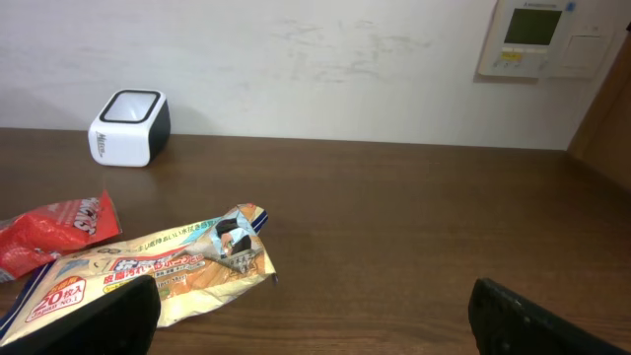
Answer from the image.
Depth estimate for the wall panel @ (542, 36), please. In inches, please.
21.2
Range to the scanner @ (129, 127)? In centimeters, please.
47.2
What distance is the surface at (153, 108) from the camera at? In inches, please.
19.9
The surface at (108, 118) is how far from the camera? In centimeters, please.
48.4
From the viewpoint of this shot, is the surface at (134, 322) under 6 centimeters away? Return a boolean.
false
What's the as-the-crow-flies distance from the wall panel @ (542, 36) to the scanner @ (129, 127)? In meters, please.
0.686
